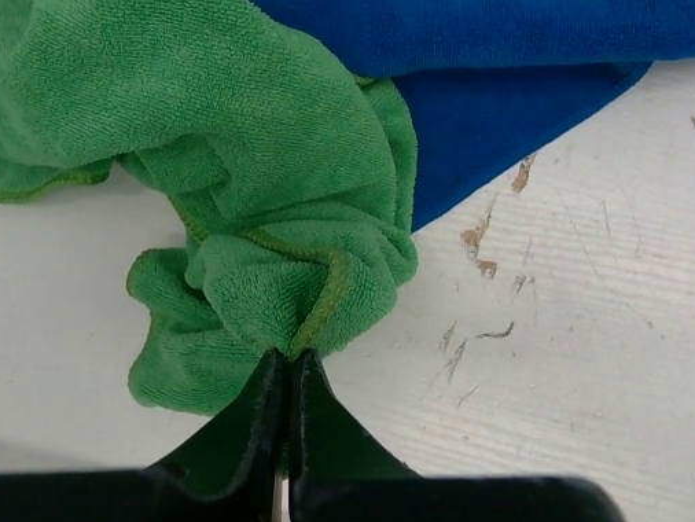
the green towel at (220, 139) depth value: 16 cm.
the blue towel at (496, 3) z distance from camera: 19 cm.
the blue towel at (496, 3) to the green towel at (220, 139) dist: 11 cm.
depth reading for the surface at (666, 521): 23 cm.
measured depth of the surface at (275, 289): 16 cm.
distance from the surface at (319, 188) to the surface at (166, 311): 7 cm.
nearest to cam (the surface at (300, 407)|the surface at (166, 311)): The surface at (300, 407).
